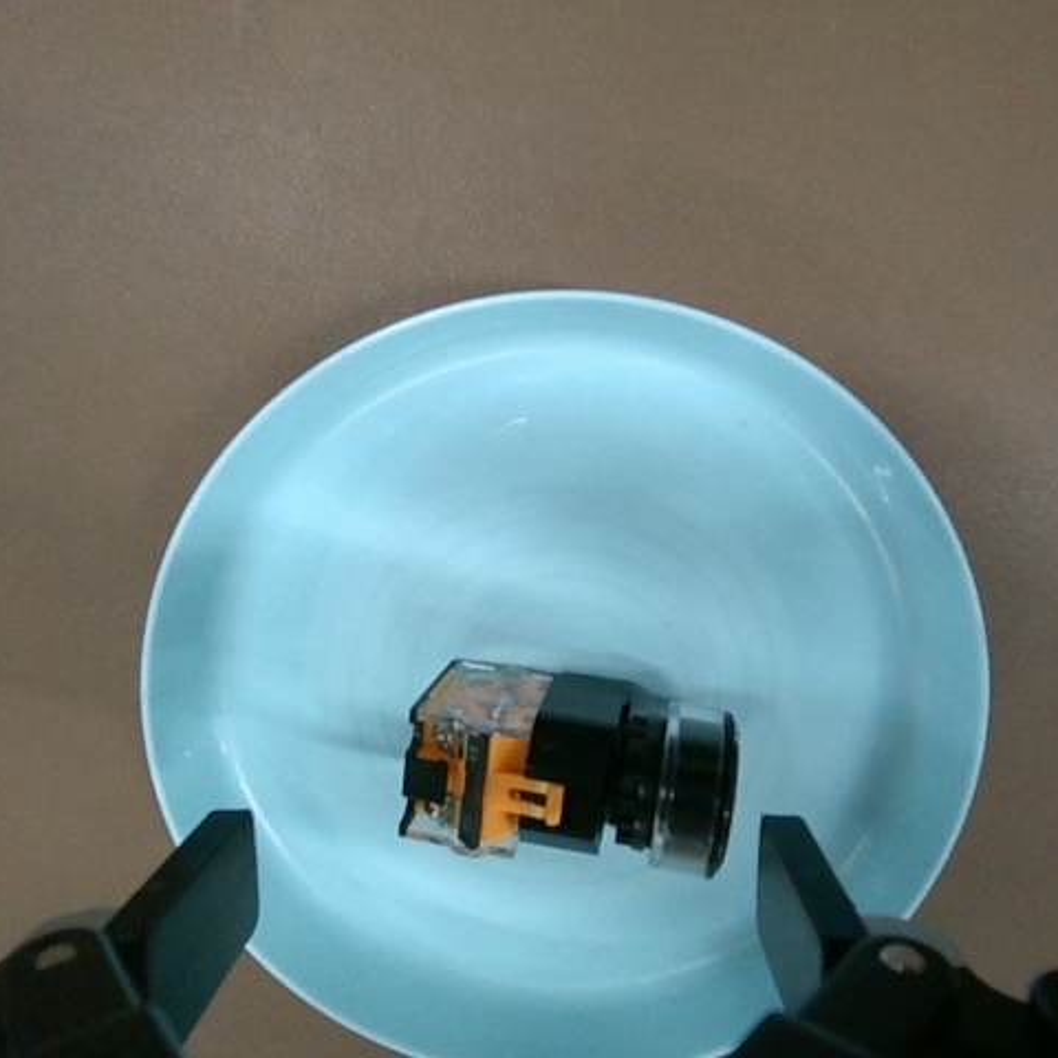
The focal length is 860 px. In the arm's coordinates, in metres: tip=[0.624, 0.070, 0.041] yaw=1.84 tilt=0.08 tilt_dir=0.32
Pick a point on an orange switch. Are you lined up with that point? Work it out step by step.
Orange switch: at (571, 763)
Going straight down, the gripper lands at: (509, 838)
Gap right in the image ≈ 0.013 m
Gap up in the image ≈ 0.016 m
Image right, in the arm's axes = (cos(yaw), sin(yaw)) = (cos(1.84), sin(1.84)) = (-0.266, 0.964)
Image up, in the arm's axes = (-sin(yaw), cos(yaw)) = (-0.964, -0.266)
Move = gap right × image right + gap up × image up = 0.013 × (-0.266, 0.964) + 0.016 × (-0.964, -0.266) = (-0.019, 0.008) m
Goal = tip + move = (0.624, 0.070) + (-0.019, 0.008) = (0.605, 0.078) m
Length of the move = √((-0.019)² + 0.008²) = 0.021 m
Lined up (within 0.02 m)? 0.021 ≥ 0.02, so no
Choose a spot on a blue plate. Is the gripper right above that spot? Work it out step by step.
Blue plate: at (512, 417)
Going straight down, the gripper lands at: (509, 838)
Gap right in the image ≈ 0.001 m
Gap up in the image ≈ 0.084 m
Image right, in the arm's axes = (cos(yaw), sin(yaw)) = (cos(1.84), sin(1.84)) = (-0.266, 0.964)
Image up, in the arm's axes = (-sin(yaw), cos(yaw)) = (-0.964, -0.266)
Move = gap right × image right + gap up × image up = 0.001 × (-0.266, 0.964) + 0.084 × (-0.964, -0.266) = (-0.081, -0.021) m
Goal = tip + move = (0.624, 0.070) + (-0.081, -0.021) = (0.543, 0.049) m
Length of the move = √((-0.081)² + (-0.021)²) = 0.084 m
Lined up (within 0.02 m)? 0.084 ≥ 0.02, so no
